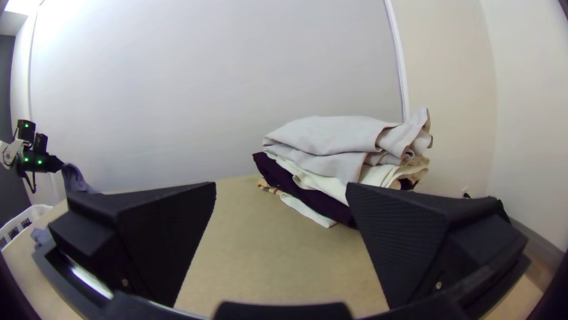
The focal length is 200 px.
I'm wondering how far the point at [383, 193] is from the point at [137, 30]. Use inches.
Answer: 32.1 inches
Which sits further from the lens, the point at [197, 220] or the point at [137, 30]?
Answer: the point at [137, 30]
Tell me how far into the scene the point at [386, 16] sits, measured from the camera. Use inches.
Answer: 24.1 inches
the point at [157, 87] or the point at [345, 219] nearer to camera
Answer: the point at [345, 219]
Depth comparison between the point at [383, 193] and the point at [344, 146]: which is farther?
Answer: the point at [344, 146]
